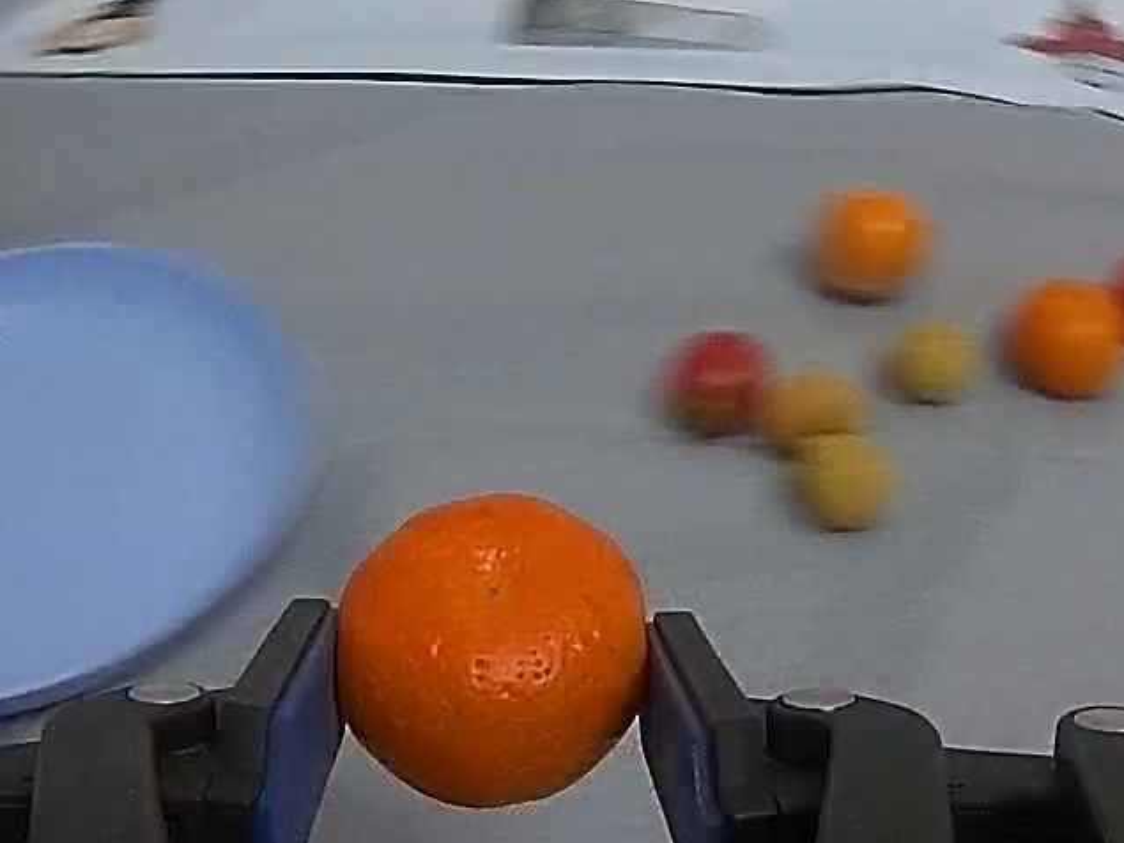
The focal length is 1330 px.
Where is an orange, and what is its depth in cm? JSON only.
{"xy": [492, 649], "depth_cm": 12.6}
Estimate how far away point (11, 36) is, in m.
0.630
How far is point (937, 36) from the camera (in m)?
0.569
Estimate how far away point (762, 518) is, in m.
0.362
